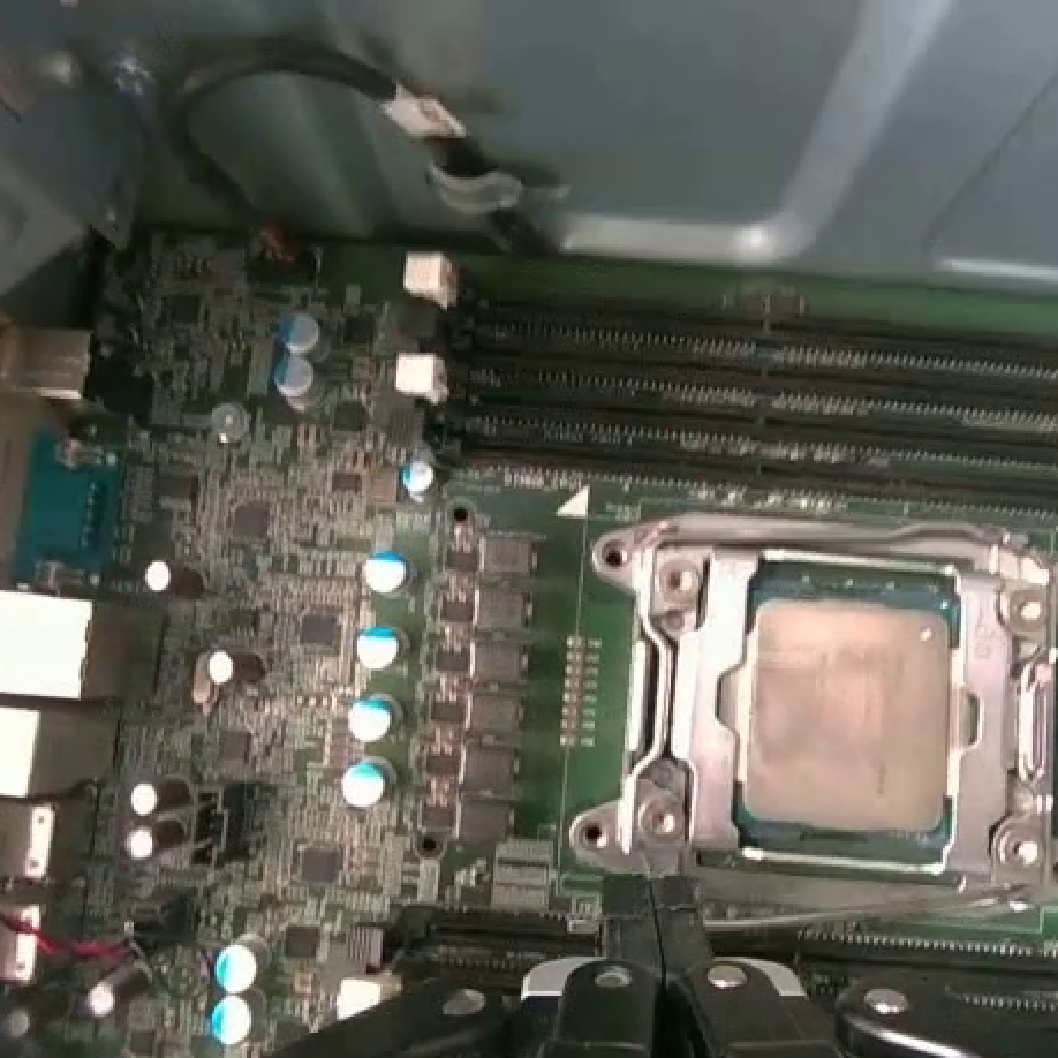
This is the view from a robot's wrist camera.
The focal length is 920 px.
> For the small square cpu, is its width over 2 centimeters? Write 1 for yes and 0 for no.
1
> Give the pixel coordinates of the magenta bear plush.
not in frame
